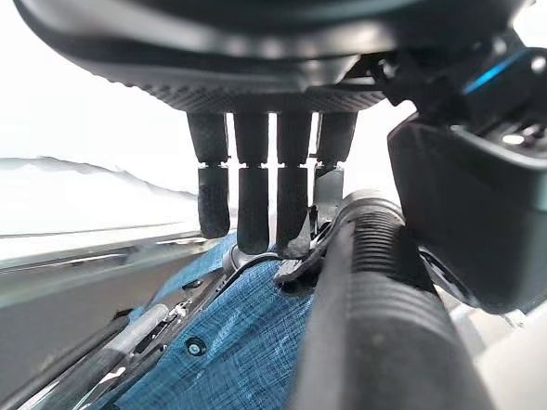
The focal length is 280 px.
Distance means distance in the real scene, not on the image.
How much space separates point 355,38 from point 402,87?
18mm

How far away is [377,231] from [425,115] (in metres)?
0.030

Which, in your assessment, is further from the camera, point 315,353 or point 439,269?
point 439,269

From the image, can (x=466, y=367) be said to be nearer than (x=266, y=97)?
Yes

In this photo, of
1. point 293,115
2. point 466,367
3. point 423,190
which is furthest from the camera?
point 293,115

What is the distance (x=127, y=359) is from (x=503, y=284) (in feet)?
0.777

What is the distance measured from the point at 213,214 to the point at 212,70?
7.7 centimetres

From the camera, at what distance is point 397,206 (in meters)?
0.087

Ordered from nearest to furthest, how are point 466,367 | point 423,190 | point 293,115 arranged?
point 466,367 < point 423,190 < point 293,115

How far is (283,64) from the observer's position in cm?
6.1

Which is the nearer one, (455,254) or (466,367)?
(466,367)

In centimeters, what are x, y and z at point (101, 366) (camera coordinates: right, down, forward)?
(-12.6, 11.9, 20.7)

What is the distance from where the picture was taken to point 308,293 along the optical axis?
4.48 inches

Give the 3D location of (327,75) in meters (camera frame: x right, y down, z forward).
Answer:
(0.013, -0.030, 0.065)

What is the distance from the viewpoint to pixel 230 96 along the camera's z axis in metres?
0.078

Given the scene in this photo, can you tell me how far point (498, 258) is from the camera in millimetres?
60

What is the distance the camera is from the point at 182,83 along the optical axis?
69 millimetres

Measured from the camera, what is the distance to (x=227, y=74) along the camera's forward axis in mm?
64

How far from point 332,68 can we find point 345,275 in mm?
46

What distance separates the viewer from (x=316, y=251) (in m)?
0.108

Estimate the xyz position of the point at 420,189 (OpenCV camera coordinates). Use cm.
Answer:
(3.6, -0.4, 6.7)

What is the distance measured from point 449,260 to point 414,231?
0.036 feet

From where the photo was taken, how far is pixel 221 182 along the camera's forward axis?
12.8 centimetres
